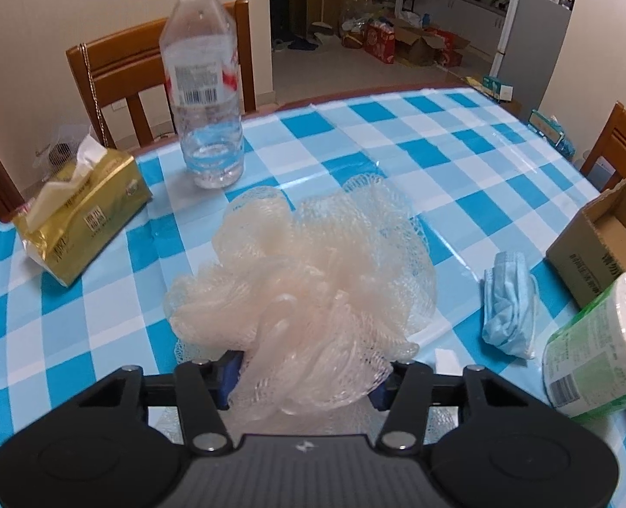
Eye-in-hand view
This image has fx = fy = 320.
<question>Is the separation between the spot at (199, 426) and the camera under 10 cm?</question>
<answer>yep</answer>
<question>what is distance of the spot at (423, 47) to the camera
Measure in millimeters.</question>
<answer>2525</answer>
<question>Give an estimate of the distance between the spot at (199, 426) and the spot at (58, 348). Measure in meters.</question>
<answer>0.251</answer>
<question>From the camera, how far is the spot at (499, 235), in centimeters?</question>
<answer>31.0</answer>
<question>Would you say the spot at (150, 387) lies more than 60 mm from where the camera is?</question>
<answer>yep</answer>
